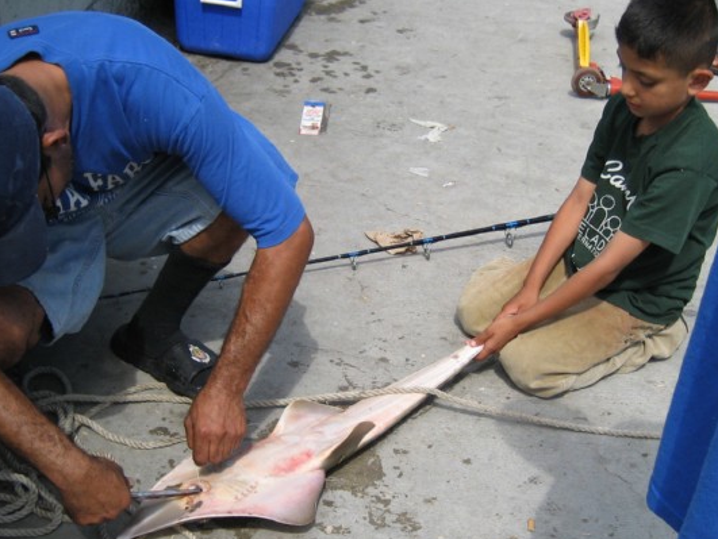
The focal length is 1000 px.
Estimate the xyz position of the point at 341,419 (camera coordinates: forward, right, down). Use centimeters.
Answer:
(277, -5, 42)

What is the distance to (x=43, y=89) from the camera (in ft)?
7.46

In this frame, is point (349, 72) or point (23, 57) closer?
point (23, 57)

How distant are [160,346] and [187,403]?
20cm

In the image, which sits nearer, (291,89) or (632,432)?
(632,432)

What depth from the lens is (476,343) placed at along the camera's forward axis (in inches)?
121

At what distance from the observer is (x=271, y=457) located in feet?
8.54

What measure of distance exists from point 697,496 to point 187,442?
5.30 ft

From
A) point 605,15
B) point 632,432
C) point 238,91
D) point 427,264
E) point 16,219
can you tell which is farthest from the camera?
point 605,15

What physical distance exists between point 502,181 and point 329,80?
1.26 metres

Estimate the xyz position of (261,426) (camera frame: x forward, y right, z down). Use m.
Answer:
(2.86, -0.28, 0.45)

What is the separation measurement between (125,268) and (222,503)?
1.32 meters

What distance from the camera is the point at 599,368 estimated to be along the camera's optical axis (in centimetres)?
313

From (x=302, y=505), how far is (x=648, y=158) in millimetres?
1396

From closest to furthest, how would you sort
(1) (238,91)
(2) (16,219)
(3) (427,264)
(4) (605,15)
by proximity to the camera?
(2) (16,219) < (3) (427,264) < (1) (238,91) < (4) (605,15)

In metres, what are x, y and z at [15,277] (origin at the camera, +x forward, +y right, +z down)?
(2.31, -0.79, 0.02)

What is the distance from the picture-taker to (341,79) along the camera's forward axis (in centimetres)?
513

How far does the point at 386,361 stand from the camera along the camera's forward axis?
318cm

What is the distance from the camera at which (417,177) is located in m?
4.26

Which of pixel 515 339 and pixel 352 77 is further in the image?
pixel 352 77

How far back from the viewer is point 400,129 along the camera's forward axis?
184 inches

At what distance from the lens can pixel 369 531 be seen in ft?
8.32

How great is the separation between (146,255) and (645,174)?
1.50 m
